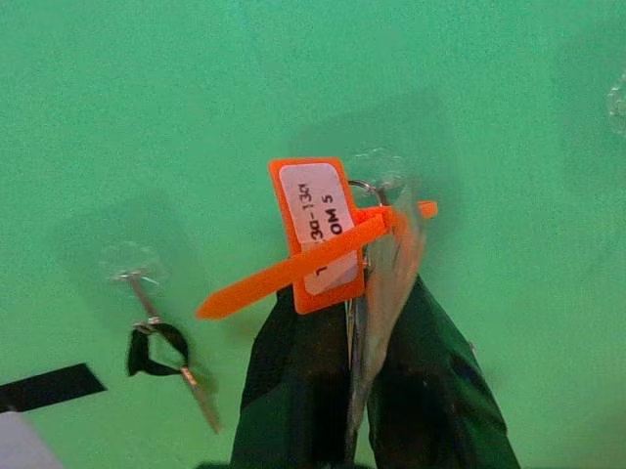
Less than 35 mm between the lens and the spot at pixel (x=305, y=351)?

No

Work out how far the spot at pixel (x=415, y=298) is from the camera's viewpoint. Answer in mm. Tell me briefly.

Its depth is about 71 mm.

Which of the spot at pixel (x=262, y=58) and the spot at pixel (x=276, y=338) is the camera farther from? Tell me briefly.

It's the spot at pixel (x=262, y=58).

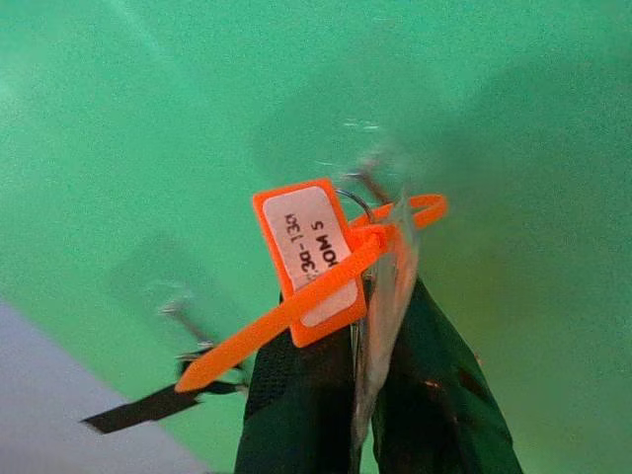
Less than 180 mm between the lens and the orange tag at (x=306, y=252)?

Yes

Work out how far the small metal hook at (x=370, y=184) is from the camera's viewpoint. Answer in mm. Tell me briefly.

Its depth is about 119 mm.

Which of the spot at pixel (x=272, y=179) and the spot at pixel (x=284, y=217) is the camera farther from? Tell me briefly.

It's the spot at pixel (x=272, y=179).

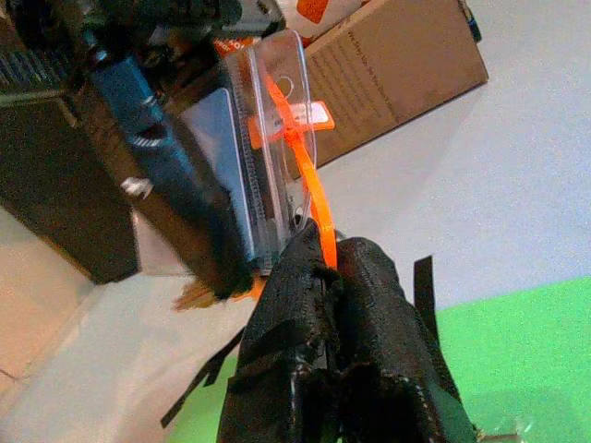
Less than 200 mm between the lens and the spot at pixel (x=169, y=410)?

No

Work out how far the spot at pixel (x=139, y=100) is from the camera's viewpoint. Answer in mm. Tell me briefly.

Its depth is about 98 mm.

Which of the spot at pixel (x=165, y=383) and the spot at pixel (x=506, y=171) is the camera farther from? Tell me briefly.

It's the spot at pixel (x=165, y=383).

